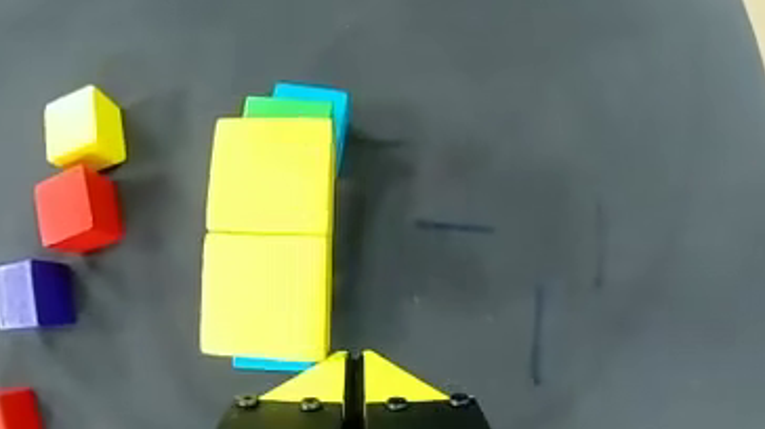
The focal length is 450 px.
I'm about to grab the placed yellow cube at (x=270, y=177). How wide is it? Reply in plain English.
Answer: Around 0.030 m across.
Give the depth of the purple cube at (x=32, y=289) relative to the camera. Reply in plain English.
Answer: I'd estimate 0.149 m.
Compare the placed yellow cube at (x=270, y=177) with the red cube at (x=78, y=219): which one is closer to the camera? Reply in plain English.
Answer: The placed yellow cube is in front.
